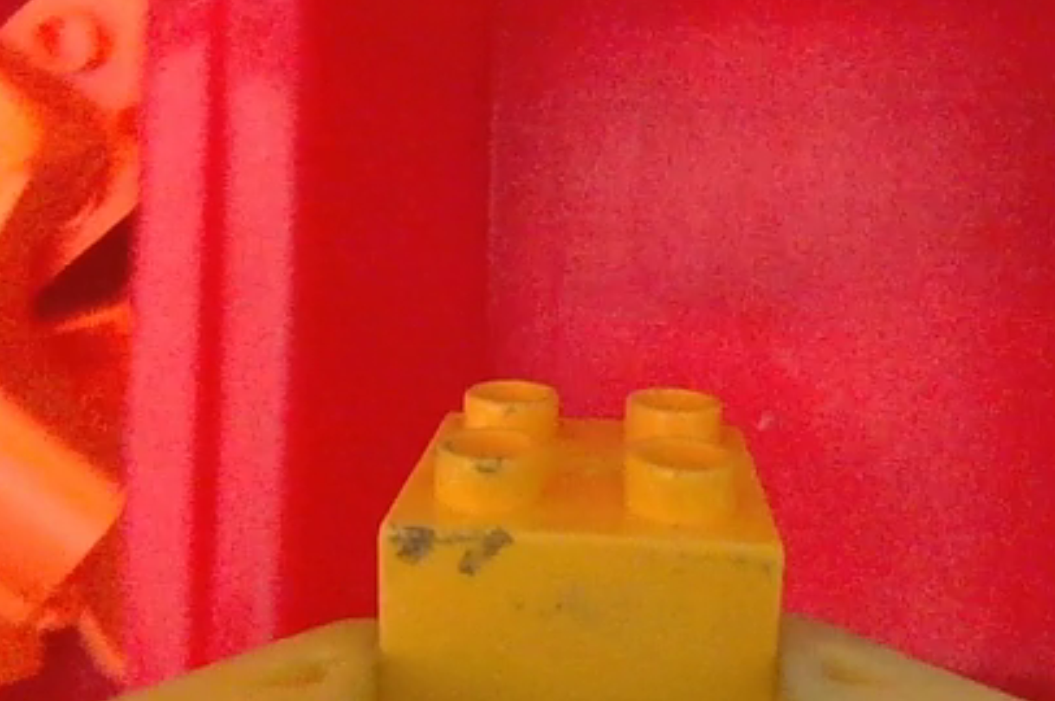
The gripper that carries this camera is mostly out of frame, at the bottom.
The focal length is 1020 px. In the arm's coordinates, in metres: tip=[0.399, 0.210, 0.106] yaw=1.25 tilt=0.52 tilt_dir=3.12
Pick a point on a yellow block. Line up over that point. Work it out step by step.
Yellow block: at (583, 567)
Spot straight below the gripper: (573, 671)
Error right in the image: about 0.003 m
Error up in the image: about 0.013 m
Image right, in the arm's axes = (cos(yaw), sin(yaw)) = (cos(1.25), sin(1.25)) = (0.315, 0.949)
Image up, in the arm's axes = (-sin(yaw), cos(yaw)) = (-0.949, 0.315)
Move = error right * image right + error up * image up = 0.003 * (0.315, 0.949) + 0.013 * (-0.949, 0.315) = (-0.011, 0.007) m
Goal = tip + move = (0.399, 0.210) + (-0.011, 0.007) = (0.388, 0.217) m
Length of the move = sqrt((-0.011)^2 + 0.007^2) = 0.013 m
Lined up to begin with (within 0.02 m)? 0.013 < 0.02, so yes
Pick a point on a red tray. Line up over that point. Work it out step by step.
Red tray: at (884, 61)
Spot straight below the gripper: (573, 671)
Error right in the image: about 0.039 m
Error up in the image: about 0.077 m
Image right, in the arm's axes = (cos(yaw), sin(yaw)) = (cos(1.25), sin(1.25)) = (0.315, 0.949)
Image up, in the arm's axes = (-sin(yaw), cos(yaw)) = (-0.949, 0.315)
Move = error right * image right + error up * image up = 0.039 * (0.315, 0.949) + 0.077 * (-0.949, 0.315) = (-0.061, 0.061) m
Goal = tip + move = (0.399, 0.210) + (-0.061, 0.061) = (0.338, 0.271) m
Length of the move = sqrt((-0.061)^2 + 0.061^2) = 0.086 m
Lined up to begin with (within 0.02 m)? 0.086 >= 0.02, so no
